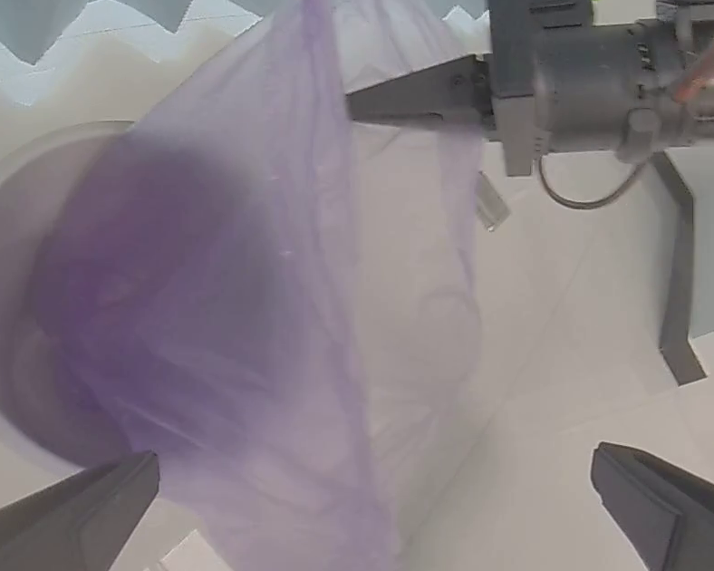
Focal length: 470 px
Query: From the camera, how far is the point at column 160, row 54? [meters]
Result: 0.630 meters.
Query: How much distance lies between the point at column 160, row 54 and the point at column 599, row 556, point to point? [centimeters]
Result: The distance is about 112.6 centimeters.
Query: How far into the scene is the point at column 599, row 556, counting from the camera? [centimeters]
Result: Somewhere near 74.3 centimeters.
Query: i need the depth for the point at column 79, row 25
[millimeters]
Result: 540 millimeters.
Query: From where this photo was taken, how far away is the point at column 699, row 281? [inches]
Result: The camera is 50.9 inches from the point at column 699, row 281.
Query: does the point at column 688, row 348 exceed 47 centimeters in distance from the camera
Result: yes
